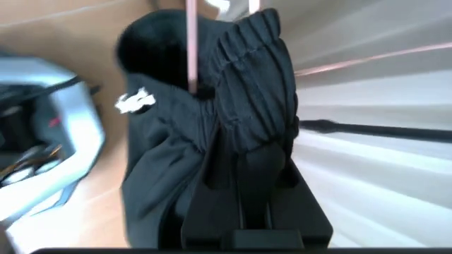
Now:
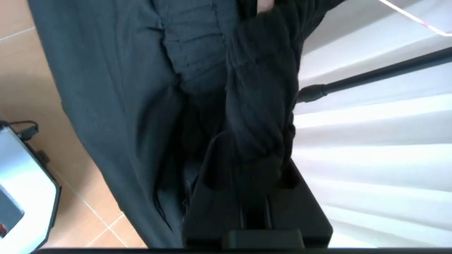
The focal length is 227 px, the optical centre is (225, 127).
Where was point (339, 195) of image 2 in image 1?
[342, 227]
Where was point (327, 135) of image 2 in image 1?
[345, 168]
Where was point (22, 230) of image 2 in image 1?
[73, 162]
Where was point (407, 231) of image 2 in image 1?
out of view
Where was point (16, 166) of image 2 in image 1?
[81, 113]
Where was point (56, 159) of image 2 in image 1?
[109, 114]
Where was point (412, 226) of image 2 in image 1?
out of view
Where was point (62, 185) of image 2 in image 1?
[107, 136]
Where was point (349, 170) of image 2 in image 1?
[357, 207]
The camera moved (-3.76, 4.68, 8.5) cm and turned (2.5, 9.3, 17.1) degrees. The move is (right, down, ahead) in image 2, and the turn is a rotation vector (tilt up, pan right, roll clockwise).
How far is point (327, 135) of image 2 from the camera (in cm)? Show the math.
Match in image 1: (345, 168)
Lens distortion: small
Corrected for the turn = (345, 168) rotated by (-2.5, -9.3, -17.1) degrees = (310, 145)
Shift in x = 310 - 327 = -17 px
Pixels from centre = 310 - 225 = 85 px
Depth = (focal length × move right - pixels from centre × move ahead) / shift = (227 × (-3.76) - 85 × 8.5) / (-17) = (-853.52 - 722.5) / (-17) = -1576.02 / (-17) = 92.7 cm
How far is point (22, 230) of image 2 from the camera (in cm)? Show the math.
Match in image 1: (73, 162)
Lens distortion: too large to triangulate
Estimated depth ≈ 62.0 cm
